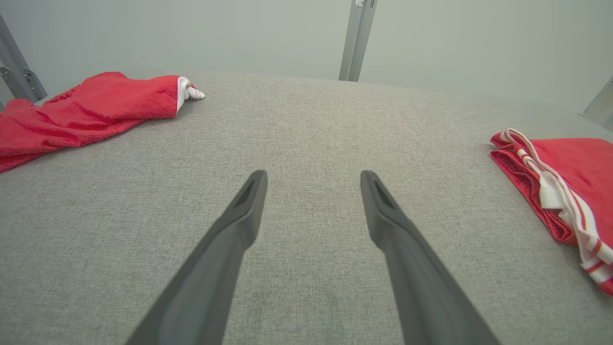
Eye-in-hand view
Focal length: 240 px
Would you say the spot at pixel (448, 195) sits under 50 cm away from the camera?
yes
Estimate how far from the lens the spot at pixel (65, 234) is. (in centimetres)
The spot at pixel (65, 234) lies at roughly 16 cm from the camera.
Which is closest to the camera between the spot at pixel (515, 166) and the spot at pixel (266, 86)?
The spot at pixel (515, 166) and the spot at pixel (266, 86) differ in depth, and the closer of them is the spot at pixel (515, 166).
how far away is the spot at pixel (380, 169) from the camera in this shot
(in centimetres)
From the lens, the spot at pixel (380, 169) is about 24 cm away.
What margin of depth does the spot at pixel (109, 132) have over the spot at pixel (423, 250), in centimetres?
The difference in camera distance, the spot at pixel (109, 132) minus the spot at pixel (423, 250), is 16 cm.
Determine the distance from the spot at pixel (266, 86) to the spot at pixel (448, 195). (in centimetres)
As the crow flies, the spot at pixel (266, 86) to the spot at pixel (448, 195) is 29 cm.
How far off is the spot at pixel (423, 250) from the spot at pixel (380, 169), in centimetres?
The actual distance between the spot at pixel (380, 169) and the spot at pixel (423, 250) is close to 18 cm.
